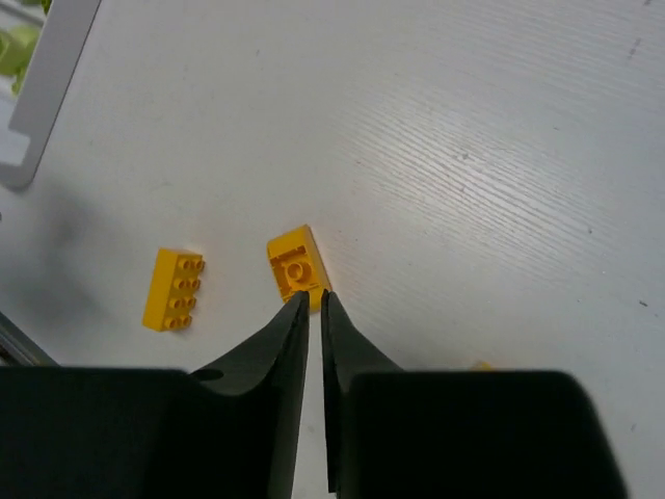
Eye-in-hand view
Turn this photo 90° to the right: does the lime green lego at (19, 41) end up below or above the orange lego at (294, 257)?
above
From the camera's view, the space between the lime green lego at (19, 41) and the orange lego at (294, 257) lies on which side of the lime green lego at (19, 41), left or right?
right
